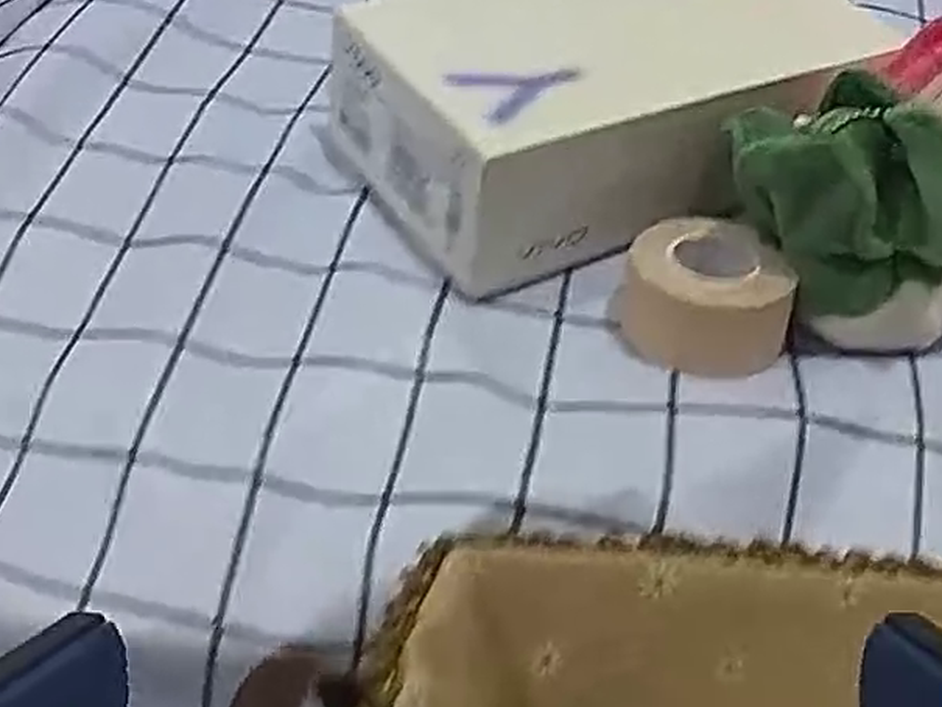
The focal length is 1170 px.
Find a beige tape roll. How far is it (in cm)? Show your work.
Location: (710, 291)
Edge pixels: (621, 280), (790, 316)
Size in pixels = √((790 - 621)² + (316 - 280)²) = 173 px
Actual size ≈ 4.8 cm
Depth = focal length · actual size / size in pixels = 1170 · 4.8 / 173 = 32.5 cm
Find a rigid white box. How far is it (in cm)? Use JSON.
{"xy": [586, 105], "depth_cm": 32.8}
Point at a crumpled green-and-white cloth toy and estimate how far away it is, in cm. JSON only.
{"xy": [866, 229], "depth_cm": 30.1}
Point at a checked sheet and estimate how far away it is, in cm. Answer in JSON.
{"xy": [181, 338], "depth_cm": 32.2}
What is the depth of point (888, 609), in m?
0.273
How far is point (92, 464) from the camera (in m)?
0.295
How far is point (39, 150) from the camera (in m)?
0.374
